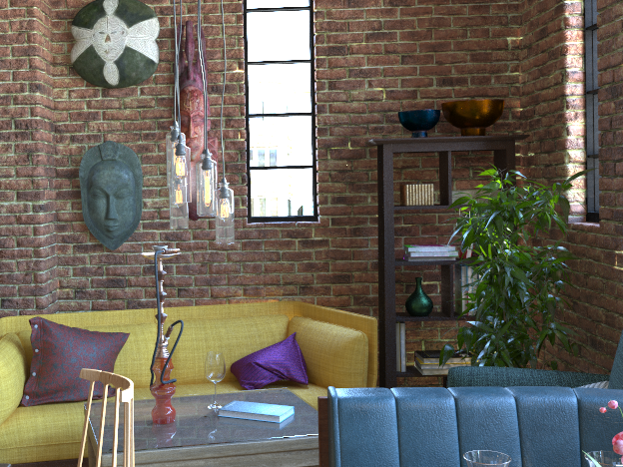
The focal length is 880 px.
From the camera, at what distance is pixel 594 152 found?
4.52 meters

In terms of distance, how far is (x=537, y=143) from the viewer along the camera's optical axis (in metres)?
4.91

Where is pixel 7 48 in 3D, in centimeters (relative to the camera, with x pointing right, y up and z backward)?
(-165, 101, -459)

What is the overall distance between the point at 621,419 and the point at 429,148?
2.41 m

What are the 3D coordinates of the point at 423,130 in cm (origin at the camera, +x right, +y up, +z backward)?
(59, 56, -483)

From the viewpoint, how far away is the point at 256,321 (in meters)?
4.95

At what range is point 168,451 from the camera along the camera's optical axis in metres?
3.16

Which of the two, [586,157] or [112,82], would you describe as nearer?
[586,157]

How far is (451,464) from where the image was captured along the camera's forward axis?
2600 mm

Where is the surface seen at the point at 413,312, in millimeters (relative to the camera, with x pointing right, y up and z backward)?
(544, -427, -4908)

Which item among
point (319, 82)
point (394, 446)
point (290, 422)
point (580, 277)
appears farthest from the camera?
point (319, 82)

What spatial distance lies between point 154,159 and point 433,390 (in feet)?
9.20

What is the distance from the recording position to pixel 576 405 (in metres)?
2.66

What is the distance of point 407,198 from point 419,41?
957 mm

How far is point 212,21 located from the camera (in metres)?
5.02

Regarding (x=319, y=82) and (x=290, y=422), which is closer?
(x=290, y=422)

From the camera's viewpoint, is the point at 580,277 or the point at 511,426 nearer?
the point at 511,426

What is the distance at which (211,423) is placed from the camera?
11.4ft

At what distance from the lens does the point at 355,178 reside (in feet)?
16.9

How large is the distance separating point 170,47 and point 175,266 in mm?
1281

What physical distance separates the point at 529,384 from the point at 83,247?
2637 millimetres

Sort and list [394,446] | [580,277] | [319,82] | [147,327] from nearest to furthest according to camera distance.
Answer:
[394,446] < [580,277] < [147,327] < [319,82]

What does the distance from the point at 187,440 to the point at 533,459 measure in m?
1.25
